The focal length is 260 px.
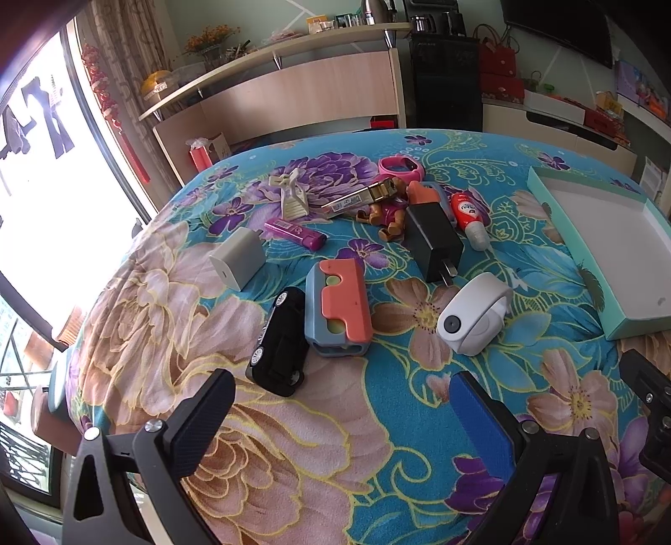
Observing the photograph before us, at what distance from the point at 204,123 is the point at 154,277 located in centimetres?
157.2

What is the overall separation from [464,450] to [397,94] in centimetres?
106.2

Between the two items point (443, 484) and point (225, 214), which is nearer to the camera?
point (443, 484)

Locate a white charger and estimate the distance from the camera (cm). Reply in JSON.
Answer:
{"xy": [237, 258], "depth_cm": 20.3}

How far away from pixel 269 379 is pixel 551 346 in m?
0.19

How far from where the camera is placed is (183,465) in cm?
5.8

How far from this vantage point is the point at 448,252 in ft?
0.55

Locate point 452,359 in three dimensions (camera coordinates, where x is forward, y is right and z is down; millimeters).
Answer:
(148, 71, 40)

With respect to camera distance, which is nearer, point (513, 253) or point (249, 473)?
point (249, 473)

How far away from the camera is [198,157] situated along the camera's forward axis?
1.10m

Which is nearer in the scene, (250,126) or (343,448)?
(343,448)

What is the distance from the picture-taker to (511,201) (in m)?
0.24

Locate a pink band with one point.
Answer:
(401, 168)

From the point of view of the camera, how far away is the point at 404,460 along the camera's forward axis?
0.388 ft

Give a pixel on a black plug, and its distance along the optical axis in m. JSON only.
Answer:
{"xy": [434, 243], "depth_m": 0.165}

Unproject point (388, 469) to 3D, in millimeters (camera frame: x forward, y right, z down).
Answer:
(116, 26, 95)

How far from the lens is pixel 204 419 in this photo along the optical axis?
0.258 ft

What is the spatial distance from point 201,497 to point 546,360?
0.25m

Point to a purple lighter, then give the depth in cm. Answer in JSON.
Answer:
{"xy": [294, 233], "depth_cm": 24.4}

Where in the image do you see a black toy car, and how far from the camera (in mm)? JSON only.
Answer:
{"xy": [279, 342], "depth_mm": 152}

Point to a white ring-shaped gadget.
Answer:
(474, 315)

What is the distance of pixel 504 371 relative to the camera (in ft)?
0.44

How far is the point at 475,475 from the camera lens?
3.99 inches
